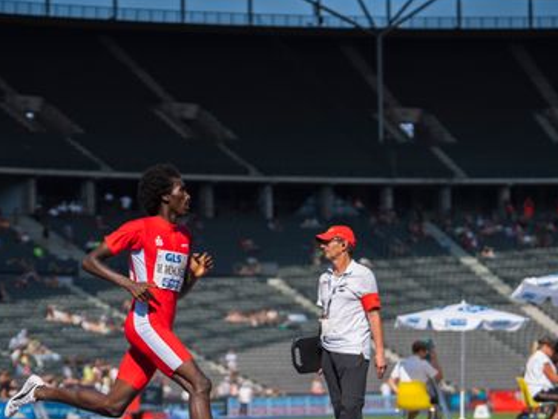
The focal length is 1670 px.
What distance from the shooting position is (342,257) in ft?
45.7

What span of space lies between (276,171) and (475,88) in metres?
10.4

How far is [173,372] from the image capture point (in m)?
11.1

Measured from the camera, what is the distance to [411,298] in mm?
55063

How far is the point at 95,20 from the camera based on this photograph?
217 ft

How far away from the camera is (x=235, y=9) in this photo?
67910mm

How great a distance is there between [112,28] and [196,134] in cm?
608

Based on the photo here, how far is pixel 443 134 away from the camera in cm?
6702

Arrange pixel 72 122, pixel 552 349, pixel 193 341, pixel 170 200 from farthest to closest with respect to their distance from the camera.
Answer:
pixel 72 122
pixel 193 341
pixel 552 349
pixel 170 200

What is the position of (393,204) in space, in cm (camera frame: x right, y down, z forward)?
(456, -18, 6683)

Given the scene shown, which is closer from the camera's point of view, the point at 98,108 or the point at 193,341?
the point at 193,341

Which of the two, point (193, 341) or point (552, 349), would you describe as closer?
point (552, 349)

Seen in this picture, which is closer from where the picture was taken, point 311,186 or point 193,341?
point 193,341

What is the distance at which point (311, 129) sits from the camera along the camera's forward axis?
65.7m

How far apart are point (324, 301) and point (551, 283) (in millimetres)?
13135

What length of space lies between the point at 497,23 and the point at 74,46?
17.9 m

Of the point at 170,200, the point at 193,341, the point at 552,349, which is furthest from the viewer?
the point at 193,341

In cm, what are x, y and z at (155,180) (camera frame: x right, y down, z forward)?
(-84, -20, 1135)

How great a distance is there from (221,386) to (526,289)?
22.9 meters

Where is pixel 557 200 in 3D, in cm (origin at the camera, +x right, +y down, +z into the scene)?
(1121, -37, 6768)

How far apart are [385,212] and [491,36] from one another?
10300mm

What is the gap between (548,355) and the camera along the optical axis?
2304 centimetres

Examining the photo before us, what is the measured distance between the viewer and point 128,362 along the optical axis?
445 inches
